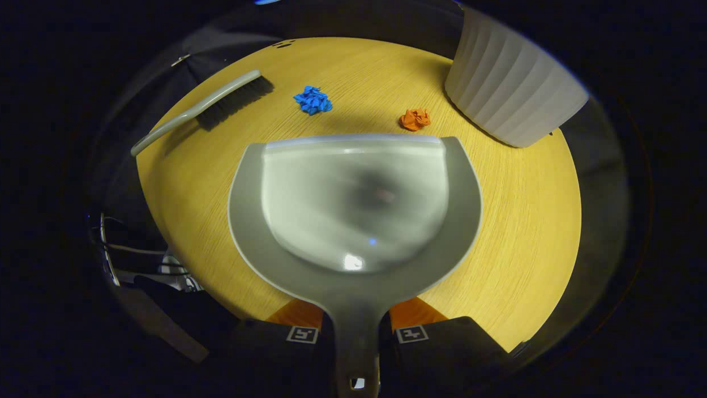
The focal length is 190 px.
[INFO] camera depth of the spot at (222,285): 14.2 cm
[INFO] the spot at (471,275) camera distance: 14.0 cm
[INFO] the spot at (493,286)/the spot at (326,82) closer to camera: the spot at (493,286)
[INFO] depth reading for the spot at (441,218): 14.5 cm
